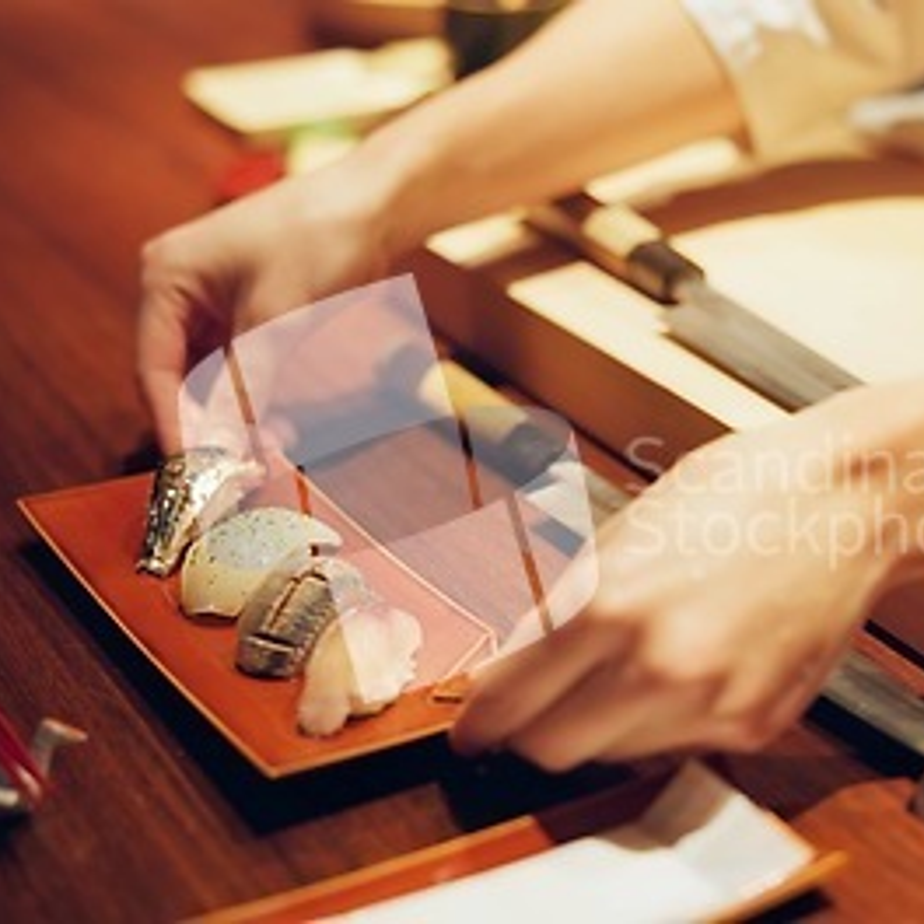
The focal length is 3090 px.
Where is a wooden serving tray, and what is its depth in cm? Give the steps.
Location: (211, 645)
Edge pixels: (19, 502), (453, 715)
Size in the image = √((453 - 19)² + (715 - 502)²) = 483 px
True size ≈ 18.8 cm
Depth = focal length · true size / size in the image = 3090 · 18.8 / 483 = 120.3 cm
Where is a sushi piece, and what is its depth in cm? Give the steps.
Location: (246, 558)
Edge pixels: (180, 593), (320, 523)
Size in the image = √((320 - 180)² + (593 - 523)²) = 157 px
True size ≈ 6.2 cm
Depth = focal length · true size / size in the image = 3090 · 6.2 / 157 = 122.0 cm
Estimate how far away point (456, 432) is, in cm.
140.1
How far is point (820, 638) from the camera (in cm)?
109.1
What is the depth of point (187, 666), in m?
1.176
